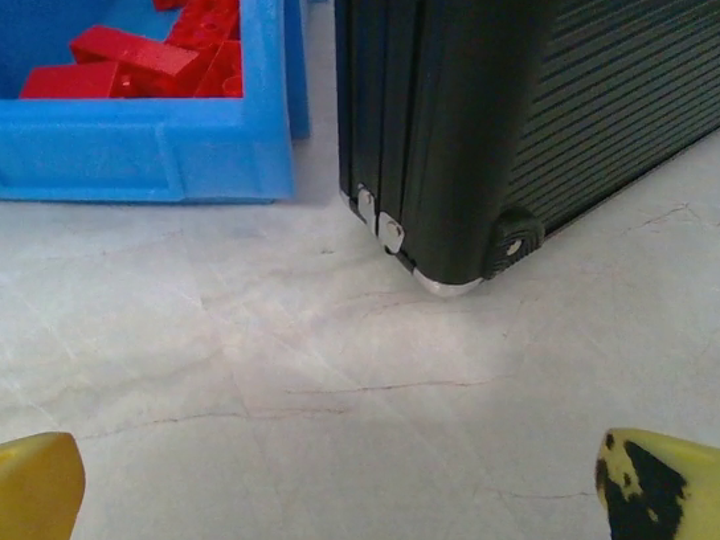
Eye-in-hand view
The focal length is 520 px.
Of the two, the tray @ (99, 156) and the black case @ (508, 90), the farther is the tray.
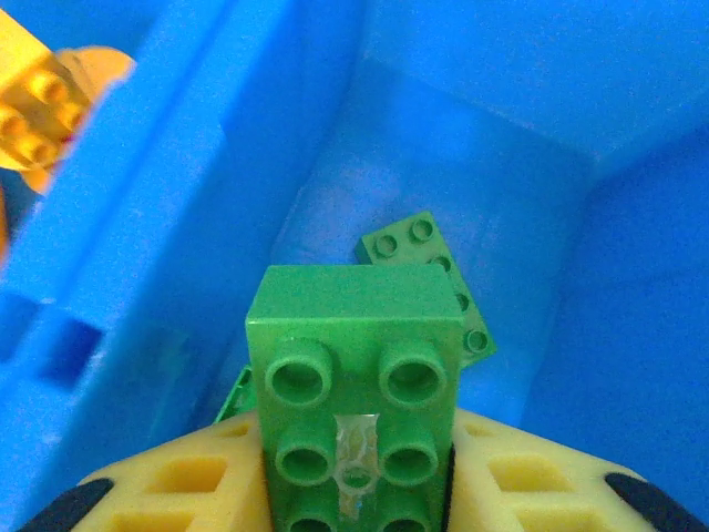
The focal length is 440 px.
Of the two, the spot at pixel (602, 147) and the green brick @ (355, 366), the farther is the spot at pixel (602, 147).
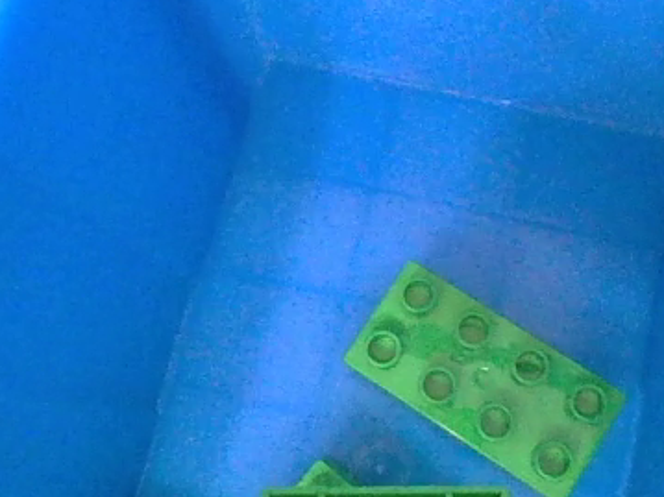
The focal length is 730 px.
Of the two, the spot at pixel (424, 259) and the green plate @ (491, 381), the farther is the spot at pixel (424, 259).
